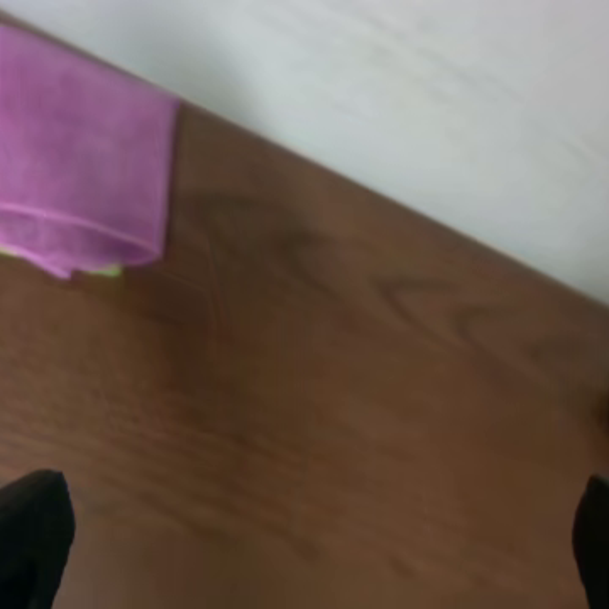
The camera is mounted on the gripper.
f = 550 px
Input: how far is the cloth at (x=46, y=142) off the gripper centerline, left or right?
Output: Left: 18.4 cm
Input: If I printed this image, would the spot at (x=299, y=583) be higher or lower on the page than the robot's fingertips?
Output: Lower
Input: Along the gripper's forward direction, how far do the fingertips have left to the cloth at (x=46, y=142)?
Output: 30.9 cm
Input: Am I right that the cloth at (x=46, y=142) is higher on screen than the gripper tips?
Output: Yes
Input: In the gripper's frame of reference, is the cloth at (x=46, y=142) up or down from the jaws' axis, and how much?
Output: Up: 0.8 cm
